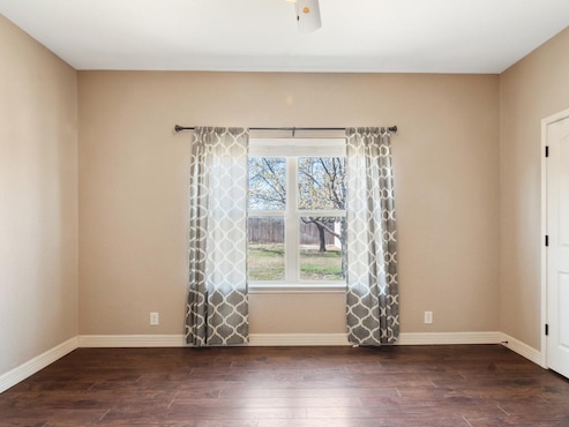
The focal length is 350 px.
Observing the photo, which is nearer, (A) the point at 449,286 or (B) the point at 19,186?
(B) the point at 19,186

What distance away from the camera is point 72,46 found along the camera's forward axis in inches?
122

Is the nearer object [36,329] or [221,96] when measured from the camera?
[36,329]

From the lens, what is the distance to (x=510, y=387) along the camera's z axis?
8.47 ft

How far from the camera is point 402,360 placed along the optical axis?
3109 mm

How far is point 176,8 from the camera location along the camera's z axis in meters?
2.53

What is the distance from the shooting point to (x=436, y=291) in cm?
352

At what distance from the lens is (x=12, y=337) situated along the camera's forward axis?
2728mm

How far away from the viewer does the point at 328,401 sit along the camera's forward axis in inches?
95.3

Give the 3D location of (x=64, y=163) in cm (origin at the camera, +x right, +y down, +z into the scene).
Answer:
(-207, -47, 338)

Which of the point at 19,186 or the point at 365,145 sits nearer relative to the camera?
the point at 19,186

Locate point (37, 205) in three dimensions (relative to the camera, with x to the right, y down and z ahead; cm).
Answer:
(-207, -6, 302)

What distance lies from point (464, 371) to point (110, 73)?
4280 mm

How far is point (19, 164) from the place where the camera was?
2.82 metres

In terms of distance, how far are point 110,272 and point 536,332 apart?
4.01 metres

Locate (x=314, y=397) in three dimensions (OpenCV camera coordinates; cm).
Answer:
(21, 130, 247)

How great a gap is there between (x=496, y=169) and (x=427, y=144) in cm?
76

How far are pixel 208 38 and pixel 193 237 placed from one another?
177 centimetres

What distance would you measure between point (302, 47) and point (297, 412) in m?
2.85

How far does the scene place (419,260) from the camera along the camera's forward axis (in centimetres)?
352

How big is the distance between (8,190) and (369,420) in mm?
3037
